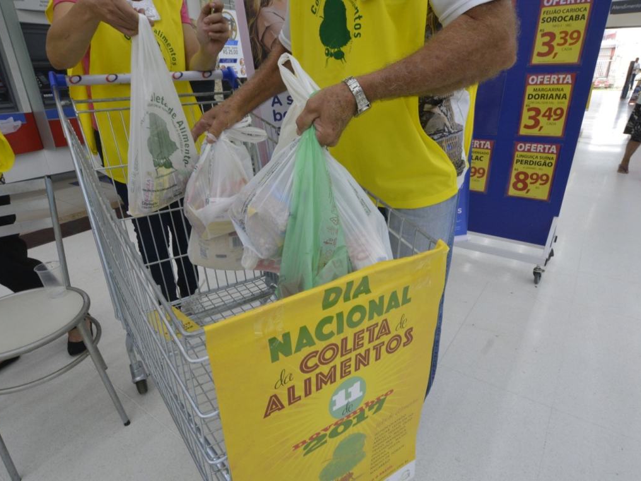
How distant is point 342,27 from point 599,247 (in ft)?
9.11

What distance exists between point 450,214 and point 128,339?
4.38ft

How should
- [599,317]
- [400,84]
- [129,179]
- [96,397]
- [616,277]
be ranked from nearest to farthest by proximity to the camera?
[400,84] < [129,179] < [96,397] < [599,317] < [616,277]

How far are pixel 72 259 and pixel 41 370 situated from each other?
1.24 metres

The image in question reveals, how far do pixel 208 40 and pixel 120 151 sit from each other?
53cm

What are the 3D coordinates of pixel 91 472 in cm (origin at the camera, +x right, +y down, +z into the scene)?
(-80, 80, 130)

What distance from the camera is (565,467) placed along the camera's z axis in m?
1.24

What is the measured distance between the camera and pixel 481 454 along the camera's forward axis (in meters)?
1.30

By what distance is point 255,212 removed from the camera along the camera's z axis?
0.73 m

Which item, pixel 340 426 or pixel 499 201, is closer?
pixel 340 426

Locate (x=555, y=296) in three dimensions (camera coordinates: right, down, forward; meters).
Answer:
(1.36, 0.33, 2.16)

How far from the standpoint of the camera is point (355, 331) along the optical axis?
0.66 metres

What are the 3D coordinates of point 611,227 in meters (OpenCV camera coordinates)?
(2.37, -0.11, 3.06)

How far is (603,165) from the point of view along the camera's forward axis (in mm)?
5078

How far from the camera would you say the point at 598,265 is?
247 centimetres

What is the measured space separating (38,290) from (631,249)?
11.6 ft

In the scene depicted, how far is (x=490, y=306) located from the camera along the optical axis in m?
2.10

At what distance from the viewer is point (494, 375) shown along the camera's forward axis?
1.63 m

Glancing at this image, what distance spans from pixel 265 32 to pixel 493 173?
1632mm

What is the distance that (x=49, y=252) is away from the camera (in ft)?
9.63

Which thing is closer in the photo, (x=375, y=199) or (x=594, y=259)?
(x=375, y=199)

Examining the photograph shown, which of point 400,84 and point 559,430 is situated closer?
point 400,84

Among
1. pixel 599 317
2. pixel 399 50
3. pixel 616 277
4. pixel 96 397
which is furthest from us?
pixel 616 277
